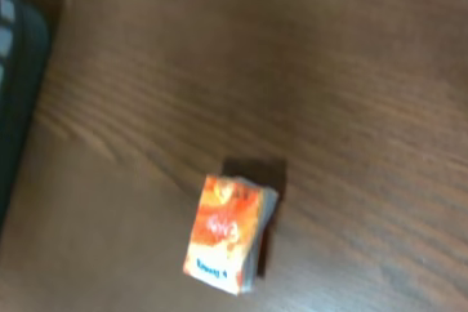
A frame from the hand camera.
please estimate depth for the orange packet at 236,206
Reply in plain English.
I'd say 0.283 m.
Please tell me how long the orange packet at 236,206 is. Reply in plain English.
0.075 m end to end.
